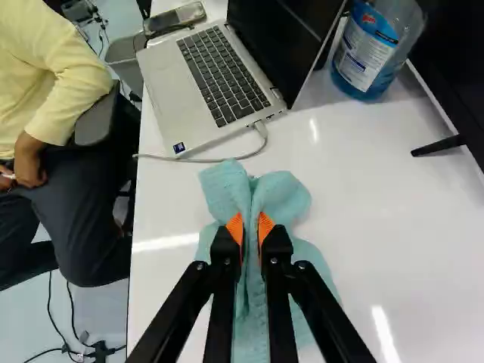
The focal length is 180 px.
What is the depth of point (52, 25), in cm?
35.2
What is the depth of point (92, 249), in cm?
50.4
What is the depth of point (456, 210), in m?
0.242
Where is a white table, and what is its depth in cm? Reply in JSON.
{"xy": [393, 219], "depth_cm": 24.7}
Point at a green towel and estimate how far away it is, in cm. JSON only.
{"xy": [284, 196], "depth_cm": 22.5}
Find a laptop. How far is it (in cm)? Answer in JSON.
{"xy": [168, 88], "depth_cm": 35.9}
